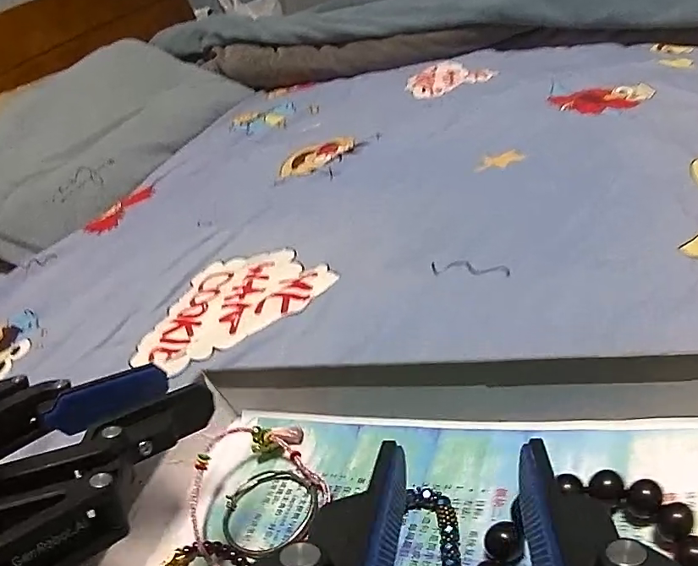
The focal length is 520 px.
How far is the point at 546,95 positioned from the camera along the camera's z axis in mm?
606

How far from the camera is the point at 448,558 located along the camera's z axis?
169 millimetres

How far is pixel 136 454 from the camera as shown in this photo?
15.8cm

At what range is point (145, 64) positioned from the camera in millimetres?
1079

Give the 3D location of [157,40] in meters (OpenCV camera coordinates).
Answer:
(-0.563, -0.678, 1.283)

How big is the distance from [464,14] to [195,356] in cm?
86.9

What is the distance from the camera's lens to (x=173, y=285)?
0.456 m

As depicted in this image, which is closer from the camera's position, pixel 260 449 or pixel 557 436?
pixel 557 436

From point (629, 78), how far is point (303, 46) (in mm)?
726

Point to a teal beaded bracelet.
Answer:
[448,557]

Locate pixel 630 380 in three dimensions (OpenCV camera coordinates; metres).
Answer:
(0.106, 0.036, 0.175)

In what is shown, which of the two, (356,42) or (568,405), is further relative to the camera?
(356,42)

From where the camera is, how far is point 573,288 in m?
0.271

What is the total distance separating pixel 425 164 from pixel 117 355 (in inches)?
13.27

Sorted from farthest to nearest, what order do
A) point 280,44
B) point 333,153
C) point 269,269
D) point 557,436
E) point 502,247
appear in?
point 280,44 > point 333,153 > point 269,269 > point 502,247 > point 557,436

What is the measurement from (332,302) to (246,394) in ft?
0.315

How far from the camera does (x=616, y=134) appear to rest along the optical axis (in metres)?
0.447

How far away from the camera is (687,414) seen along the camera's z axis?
0.553ft
